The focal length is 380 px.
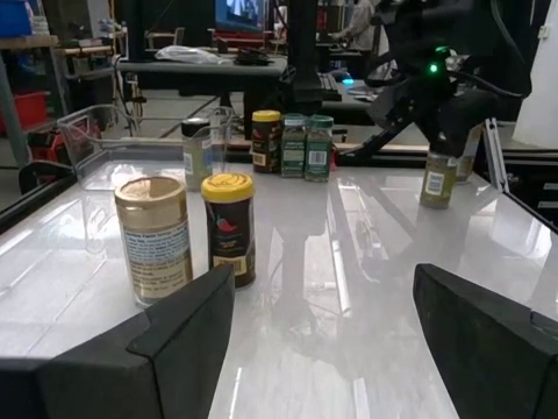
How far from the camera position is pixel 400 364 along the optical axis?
0.296m

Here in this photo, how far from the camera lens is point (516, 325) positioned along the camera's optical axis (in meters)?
0.066

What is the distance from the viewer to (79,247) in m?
0.453

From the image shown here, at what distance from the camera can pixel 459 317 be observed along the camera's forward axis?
81 millimetres

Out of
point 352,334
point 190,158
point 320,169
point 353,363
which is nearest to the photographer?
point 353,363

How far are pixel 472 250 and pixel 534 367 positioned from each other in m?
0.445

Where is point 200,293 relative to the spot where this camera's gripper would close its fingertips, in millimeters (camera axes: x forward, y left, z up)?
(-25, 31, 2)

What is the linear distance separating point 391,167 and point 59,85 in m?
3.363

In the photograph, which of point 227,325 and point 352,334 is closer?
point 227,325

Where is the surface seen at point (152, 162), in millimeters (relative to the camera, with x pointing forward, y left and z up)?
(741, 245, 91)

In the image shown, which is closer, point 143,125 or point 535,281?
point 535,281

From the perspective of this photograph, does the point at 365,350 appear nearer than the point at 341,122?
Yes

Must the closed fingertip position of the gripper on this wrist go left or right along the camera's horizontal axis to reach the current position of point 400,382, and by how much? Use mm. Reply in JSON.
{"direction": "right", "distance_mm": 79}

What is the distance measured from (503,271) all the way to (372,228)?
163mm

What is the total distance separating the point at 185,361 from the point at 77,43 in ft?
13.899

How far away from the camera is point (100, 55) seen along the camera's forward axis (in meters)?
3.713

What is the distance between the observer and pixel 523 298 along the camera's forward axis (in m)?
0.371

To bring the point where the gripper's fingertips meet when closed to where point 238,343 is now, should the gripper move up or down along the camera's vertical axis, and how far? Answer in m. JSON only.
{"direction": "down", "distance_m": 0.093}

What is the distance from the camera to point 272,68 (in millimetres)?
1057

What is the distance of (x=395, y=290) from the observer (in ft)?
1.263

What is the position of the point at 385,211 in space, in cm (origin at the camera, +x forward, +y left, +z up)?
(55.7, -15.9, -0.3)

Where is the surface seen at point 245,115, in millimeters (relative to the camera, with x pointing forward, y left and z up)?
(1056, 92, 260)

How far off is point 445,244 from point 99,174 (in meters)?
0.578

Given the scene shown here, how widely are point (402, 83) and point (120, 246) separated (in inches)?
15.78

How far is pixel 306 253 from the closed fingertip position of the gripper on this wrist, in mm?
341

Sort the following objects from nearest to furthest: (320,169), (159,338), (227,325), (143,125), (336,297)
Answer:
1. (159,338)
2. (227,325)
3. (336,297)
4. (320,169)
5. (143,125)

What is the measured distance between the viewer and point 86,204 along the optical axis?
56.4 cm
